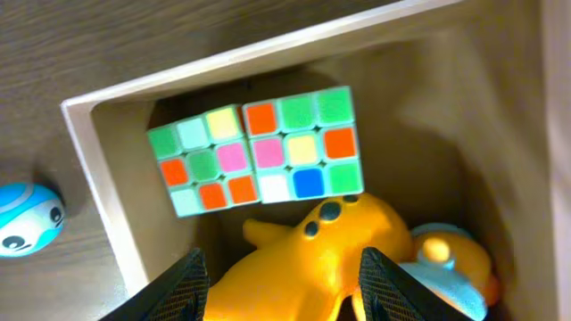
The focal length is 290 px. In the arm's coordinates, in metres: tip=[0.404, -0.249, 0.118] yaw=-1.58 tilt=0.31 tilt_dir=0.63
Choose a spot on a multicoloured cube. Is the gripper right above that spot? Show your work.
Multicoloured cube: pixel (292, 161)
Going straight down, the gripper lands at: (307, 198)
Gap right in the image ≈ -0.009 m
Gap up in the image ≈ 0.020 m
Image right, in the arm's axes = (cos(yaw), sin(yaw)) = (cos(-1.58), sin(-1.58)) = (-0.009, -1.000)
Image up, in the arm's axes = (-sin(yaw), cos(yaw)) = (1.000, -0.009)
Move = gap right × image right + gap up × image up = -0.009 × (-0.009, -1.000) + 0.020 × (1.000, -0.009) = (0.020, 0.009) m
New position = tip + move = (0.404, -0.249) + (0.020, 0.009) = (0.424, -0.240) m
Distance to move = √(0.020² + 0.009²) = 0.022 m
Lined up (within 0.02 m)? 0.022 ≥ 0.02, so no
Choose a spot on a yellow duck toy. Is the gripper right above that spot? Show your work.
Yellow duck toy: pixel (290, 283)
Going straight down, the gripper lands at: (307, 198)
Gap right in the image ≈ -0.007 m
Gap up in the image ≈ -0.047 m
Image right, in the arm's axes = (cos(yaw), sin(yaw)) = (cos(-1.58), sin(-1.58)) = (-0.009, -1.000)
Image up, in the arm's axes = (-sin(yaw), cos(yaw)) = (1.000, -0.009)
Move = gap right × image right + gap up × image up = -0.007 × (-0.009, -1.000) + (-0.047) × (1.000, -0.009) = (-0.047, 0.007) m
New position = tip + move = (0.404, -0.249) + (-0.047, 0.007) = (0.357, -0.242) m
Distance to move = √((-0.047)² + 0.007²) = 0.048 m
Lined up (within 0.02 m)? 0.048 ≥ 0.02, so no
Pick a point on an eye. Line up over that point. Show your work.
Eye: pixel (54, 213)
Going straight down, the gripper lands at: (307, 198)
Gap right in the image ≈ -0.218 m
Gap up in the image ≈ -0.044 m
Image right, in the arm's axes = (cos(yaw), sin(yaw)) = (cos(-1.58), sin(-1.58)) = (-0.009, -1.000)
Image up, in the arm's axes = (-sin(yaw), cos(yaw)) = (1.000, -0.009)
Move = gap right × image right + gap up × image up = -0.218 × (-0.009, -1.000) + (-0.044) × (1.000, -0.009) = (-0.042, 0.218) m
New position = tip + move = (0.404, -0.249) + (-0.042, 0.218) = (0.362, -0.031) m
Distance to move = √((-0.042)² + 0.218²) = 0.222 m
Lined up before the move (within 0.02 m)? 0.222 ≥ 0.02, so no
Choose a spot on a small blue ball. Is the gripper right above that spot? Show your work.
Small blue ball: pixel (32, 213)
Going straight down, the gripper lands at: (307, 198)
Gap right in the image ≈ -0.222 m
Gap up in the image ≈ -0.038 m
Image right, in the arm's axes = (cos(yaw), sin(yaw)) = (cos(-1.58), sin(-1.58)) = (-0.009, -1.000)
Image up, in the arm's axes = (-sin(yaw), cos(yaw)) = (1.000, -0.009)
Move = gap right × image right + gap up × image up = -0.222 × (-0.009, -1.000) + (-0.038) × (1.000, -0.009) = (-0.036, 0.222) m
New position = tip + move = (0.404, -0.249) + (-0.036, 0.222) = (0.368, -0.027) m
Distance to move = √((-0.036)² + 0.222²) = 0.225 m
Lined up (within 0.02 m)? 0.225 ≥ 0.02, so no
